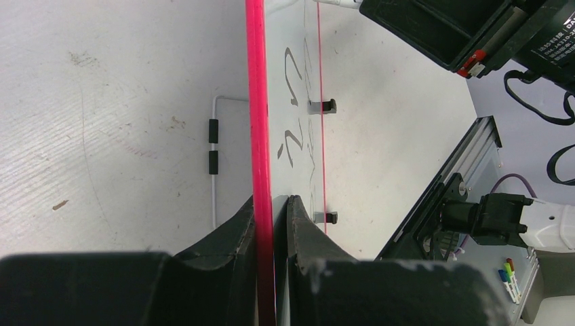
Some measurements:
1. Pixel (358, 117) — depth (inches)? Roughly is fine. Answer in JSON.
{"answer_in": 18}
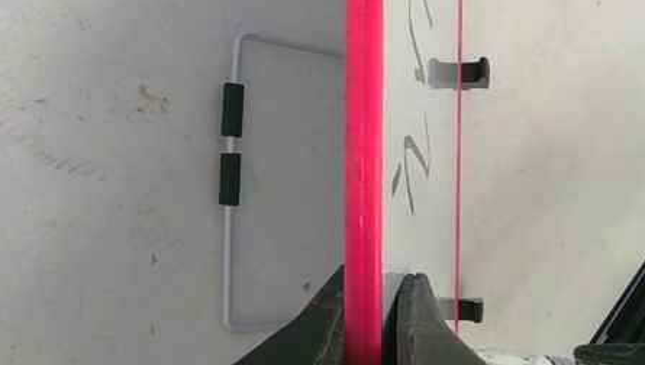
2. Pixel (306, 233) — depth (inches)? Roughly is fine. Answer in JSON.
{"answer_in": 14}
